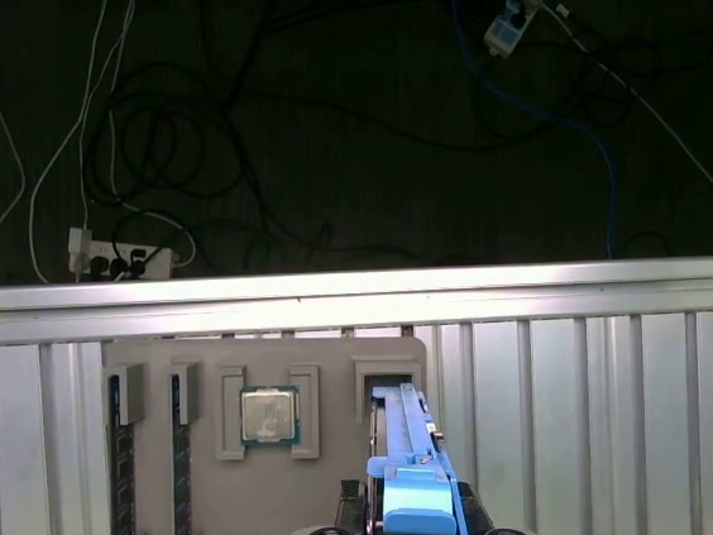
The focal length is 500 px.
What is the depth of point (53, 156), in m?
1.124
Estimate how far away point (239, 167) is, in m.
1.141
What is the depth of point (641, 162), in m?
1.195
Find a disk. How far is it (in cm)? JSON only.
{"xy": [420, 507], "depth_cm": 12.3}
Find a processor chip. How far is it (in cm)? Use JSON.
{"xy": [269, 415], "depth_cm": 31.2}
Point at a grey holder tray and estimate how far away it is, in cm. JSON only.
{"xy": [325, 507], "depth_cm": 32.5}
